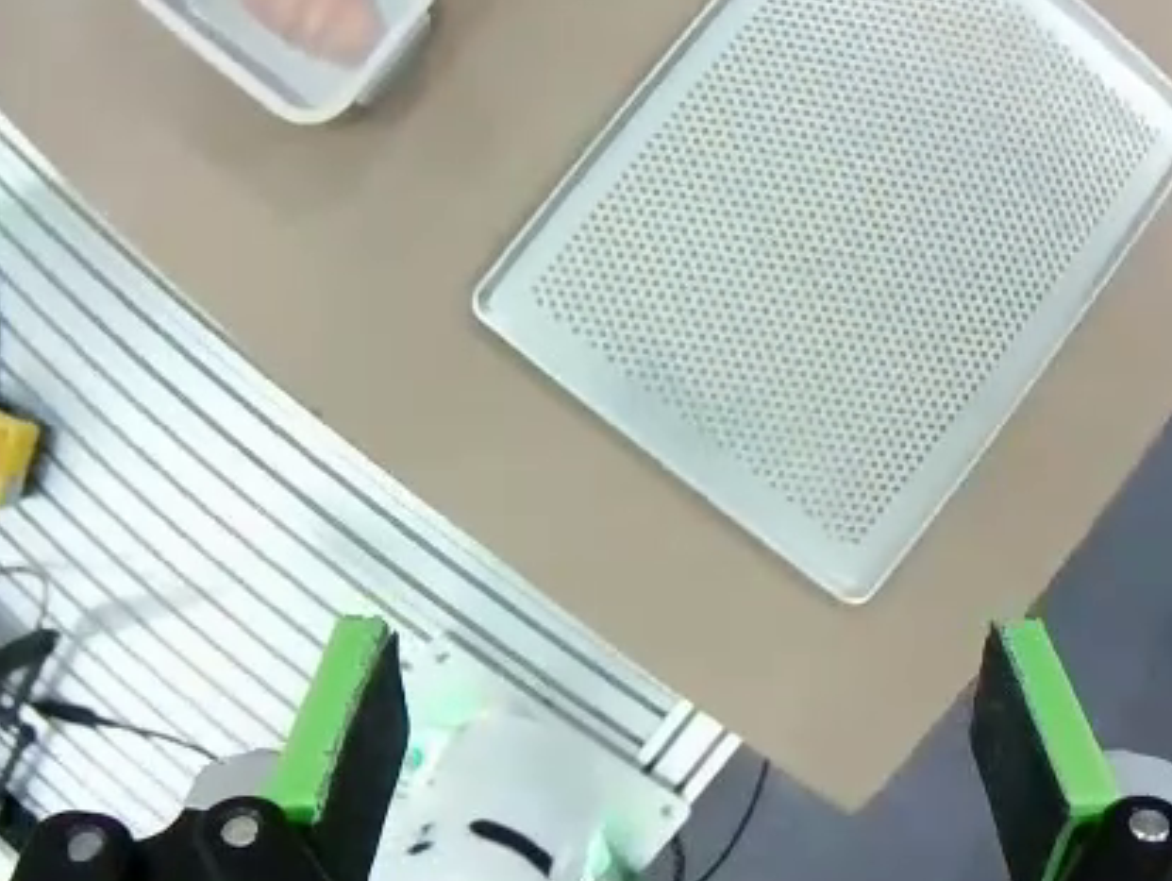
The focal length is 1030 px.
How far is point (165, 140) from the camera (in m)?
0.61
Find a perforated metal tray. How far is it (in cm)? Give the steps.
Position in the image: (856, 219)
Edges: (660, 60), (1042, 367)
Span in pixels = √((1042 - 660)² + (367 - 60)²) = 490 px
Actual span ≈ 30.9 cm
Depth = focal length × actual span / span in pixels = 1030 × 30.9 / 490 = 65.0 cm
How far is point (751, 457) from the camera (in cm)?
62.6
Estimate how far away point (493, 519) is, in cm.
62.2
